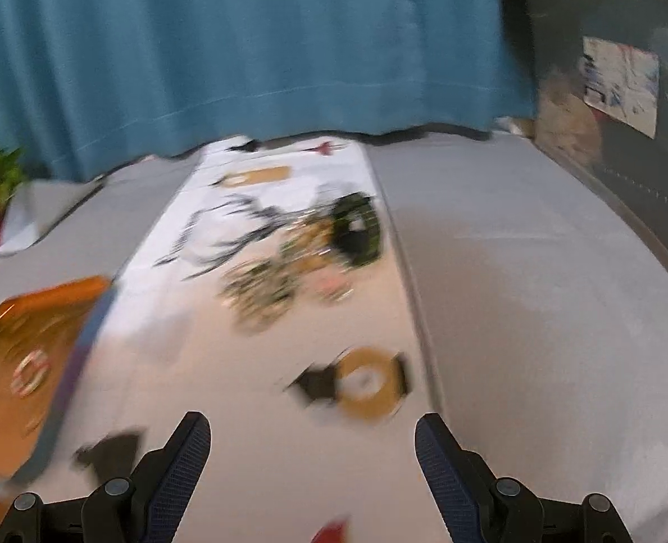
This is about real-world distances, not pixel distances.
Say how far the spot at pixel column 353, row 235 is from the spot at pixel column 283, row 323.
Roughly 11.6 cm
Is the spot at pixel column 353, row 235 at a shallower depth than the spot at pixel column 283, row 323? Answer yes or no.
No
Along the viewing direction, how far away is the spot at pixel column 533, row 386?
Roughly 20.3 cm
Roughly how far is the spot at pixel column 97, row 71 from the spot at pixel column 500, row 194 in the actual scene?
Roughly 79.4 cm
